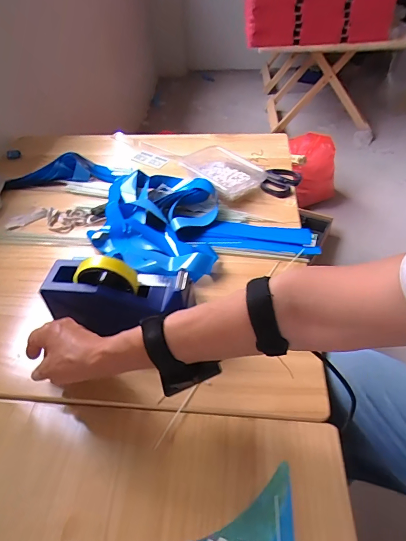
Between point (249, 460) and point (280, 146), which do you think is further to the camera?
point (280, 146)

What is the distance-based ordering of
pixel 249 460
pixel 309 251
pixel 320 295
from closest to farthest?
1. pixel 320 295
2. pixel 249 460
3. pixel 309 251

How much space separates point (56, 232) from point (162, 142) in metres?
0.413

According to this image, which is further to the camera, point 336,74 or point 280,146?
point 336,74

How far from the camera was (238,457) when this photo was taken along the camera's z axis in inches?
15.74

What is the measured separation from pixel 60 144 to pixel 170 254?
0.567m

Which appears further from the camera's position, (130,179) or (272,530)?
(130,179)

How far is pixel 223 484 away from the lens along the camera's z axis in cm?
38.4

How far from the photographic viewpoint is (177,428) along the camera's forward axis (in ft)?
1.385

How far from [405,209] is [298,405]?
52.88 inches

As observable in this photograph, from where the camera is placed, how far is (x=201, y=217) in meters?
0.685

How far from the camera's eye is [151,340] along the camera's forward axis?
0.340 m

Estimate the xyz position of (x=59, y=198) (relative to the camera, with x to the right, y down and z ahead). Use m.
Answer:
(-0.326, -0.163, 0.786)

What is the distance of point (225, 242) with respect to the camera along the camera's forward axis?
63.4 cm

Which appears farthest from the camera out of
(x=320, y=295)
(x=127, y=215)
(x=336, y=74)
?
(x=336, y=74)

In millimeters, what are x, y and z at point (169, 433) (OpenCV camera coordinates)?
(-41, 197, 419)

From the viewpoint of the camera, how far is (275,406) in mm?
431

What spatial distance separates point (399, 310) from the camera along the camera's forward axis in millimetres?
247

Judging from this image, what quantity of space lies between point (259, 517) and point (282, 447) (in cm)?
7.7

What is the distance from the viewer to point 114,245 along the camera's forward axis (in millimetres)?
638

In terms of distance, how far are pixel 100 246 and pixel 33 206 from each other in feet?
0.822

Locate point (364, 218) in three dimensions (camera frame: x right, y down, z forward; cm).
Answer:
(67.0, -21.5, 143.3)

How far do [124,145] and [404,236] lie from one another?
1171 mm
